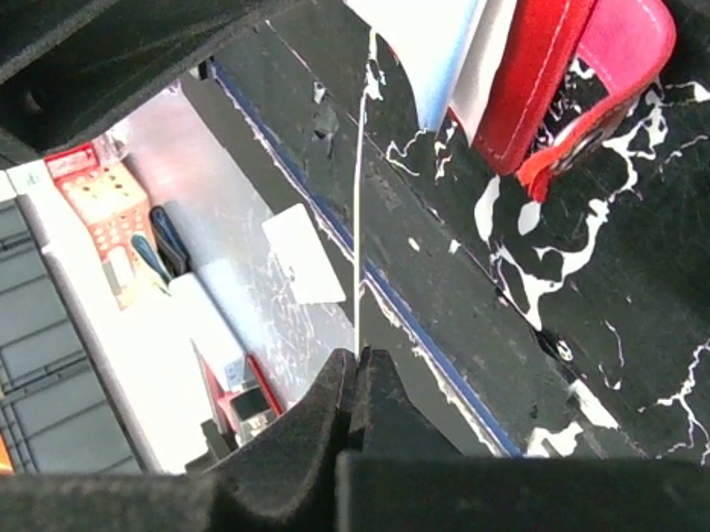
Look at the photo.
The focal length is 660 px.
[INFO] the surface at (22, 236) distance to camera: 2.642 metres
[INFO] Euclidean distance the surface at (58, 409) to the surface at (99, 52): 2.404 metres
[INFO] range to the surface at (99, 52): 0.137 metres
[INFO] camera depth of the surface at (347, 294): 0.330 metres
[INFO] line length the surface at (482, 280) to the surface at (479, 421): 0.069 metres
